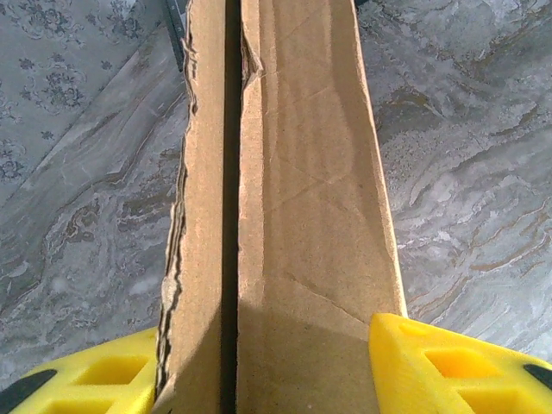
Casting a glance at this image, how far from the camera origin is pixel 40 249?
380mm

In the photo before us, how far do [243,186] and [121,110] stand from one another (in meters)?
0.371

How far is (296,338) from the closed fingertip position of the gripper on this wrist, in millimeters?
3

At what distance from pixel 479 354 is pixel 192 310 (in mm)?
59

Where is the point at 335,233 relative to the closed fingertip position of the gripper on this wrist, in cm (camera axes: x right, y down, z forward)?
(1.5, -2.7, 1.1)

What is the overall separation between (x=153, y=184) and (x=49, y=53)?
0.200 m

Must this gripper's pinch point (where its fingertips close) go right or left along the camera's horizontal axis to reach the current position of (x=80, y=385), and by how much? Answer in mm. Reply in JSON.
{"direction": "left", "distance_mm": 37}

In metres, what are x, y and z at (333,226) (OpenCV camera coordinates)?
(0.016, 0.006, 0.105)

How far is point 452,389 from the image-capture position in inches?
2.21

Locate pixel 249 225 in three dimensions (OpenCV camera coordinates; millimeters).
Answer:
(-10, 6, 107)

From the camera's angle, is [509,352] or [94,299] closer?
[509,352]

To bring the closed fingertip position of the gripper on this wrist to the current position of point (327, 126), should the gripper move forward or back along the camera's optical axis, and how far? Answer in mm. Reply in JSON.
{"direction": "forward", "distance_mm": 24}

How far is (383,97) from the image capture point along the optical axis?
0.978 feet

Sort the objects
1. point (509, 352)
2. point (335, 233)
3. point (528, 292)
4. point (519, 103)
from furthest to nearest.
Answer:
point (519, 103) > point (528, 292) > point (335, 233) > point (509, 352)

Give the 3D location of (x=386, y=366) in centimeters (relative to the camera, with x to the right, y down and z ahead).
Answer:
(2.5, 3.7, 7.9)

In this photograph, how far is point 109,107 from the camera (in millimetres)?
422

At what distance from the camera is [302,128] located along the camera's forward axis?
11.8 centimetres

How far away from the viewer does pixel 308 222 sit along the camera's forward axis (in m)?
0.105

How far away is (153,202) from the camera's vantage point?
347mm

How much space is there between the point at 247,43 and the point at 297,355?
114 millimetres

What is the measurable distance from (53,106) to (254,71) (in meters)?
0.397

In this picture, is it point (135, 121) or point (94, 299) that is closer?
point (94, 299)

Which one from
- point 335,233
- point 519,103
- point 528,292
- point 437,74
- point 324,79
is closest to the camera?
point 335,233

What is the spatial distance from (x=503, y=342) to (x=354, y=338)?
177 mm

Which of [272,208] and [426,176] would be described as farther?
[426,176]

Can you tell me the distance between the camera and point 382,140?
0.935 ft

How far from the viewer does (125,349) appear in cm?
7.2
